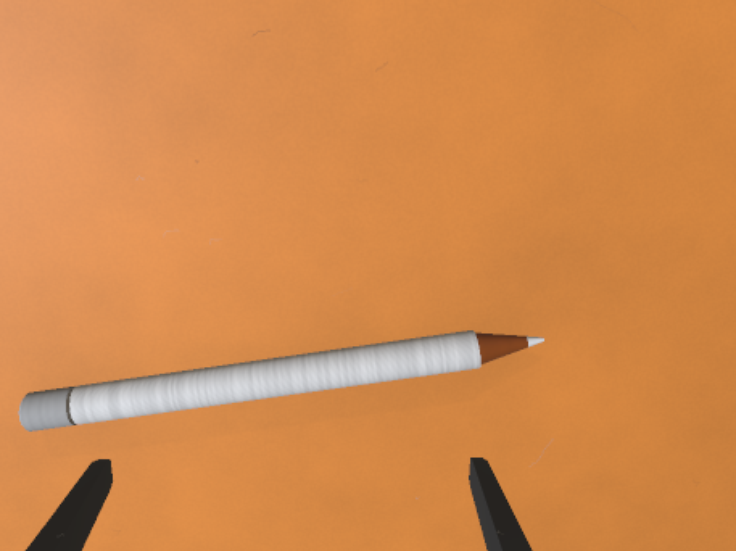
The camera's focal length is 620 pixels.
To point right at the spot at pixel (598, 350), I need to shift 8.2 centimetres right and 0.0 centimetres up.
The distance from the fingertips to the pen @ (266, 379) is 3.7 centimetres.
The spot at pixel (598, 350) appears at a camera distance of 17.3 centimetres.
